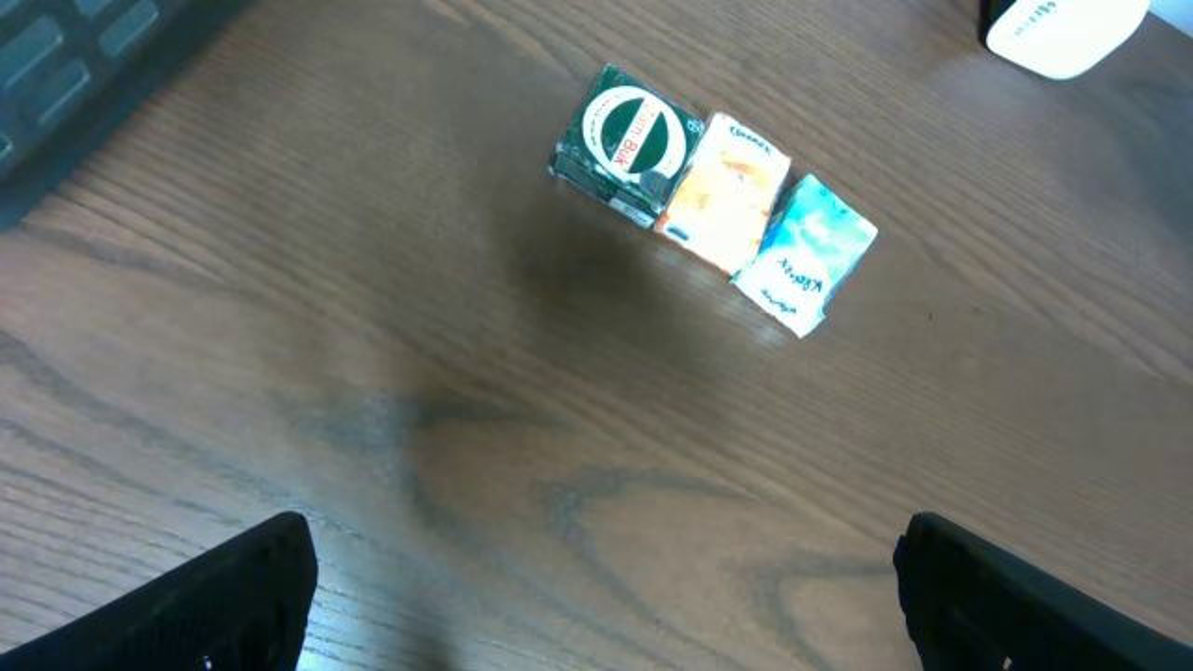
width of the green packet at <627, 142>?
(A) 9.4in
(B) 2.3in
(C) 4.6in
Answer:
B
